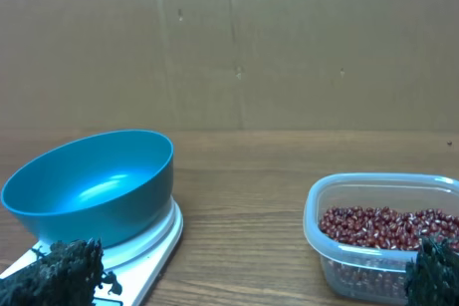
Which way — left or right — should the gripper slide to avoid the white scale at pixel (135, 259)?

right

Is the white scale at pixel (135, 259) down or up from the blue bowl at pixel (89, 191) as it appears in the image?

down

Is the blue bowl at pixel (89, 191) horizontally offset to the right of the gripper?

nope

